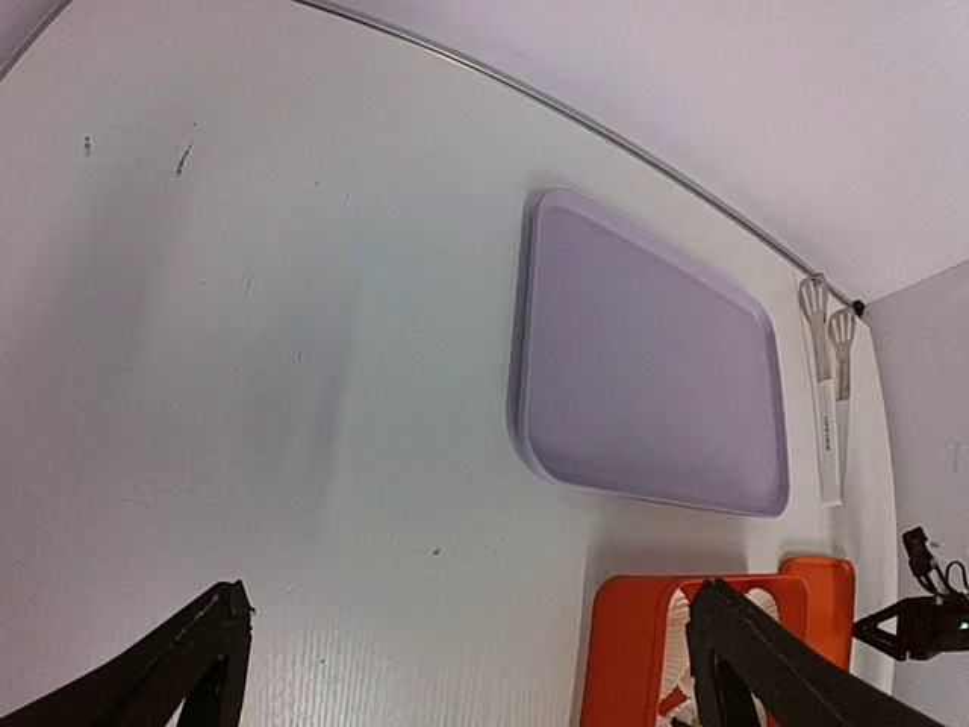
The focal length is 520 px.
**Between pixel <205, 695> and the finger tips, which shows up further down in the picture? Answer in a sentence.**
Pixel <205, 695> is further down in the picture.

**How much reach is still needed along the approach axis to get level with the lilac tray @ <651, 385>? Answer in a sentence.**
The approach-axis offset between the TCP and the lilac tray @ <651, 385> is 26.2 cm.

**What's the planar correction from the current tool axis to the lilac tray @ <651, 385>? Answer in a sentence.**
Move the gripper 13.5 cm to the right and 9.0 cm down.

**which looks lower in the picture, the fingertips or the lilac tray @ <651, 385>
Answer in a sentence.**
In the picture, the fingertips appear lower than the lilac tray @ <651, 385>.

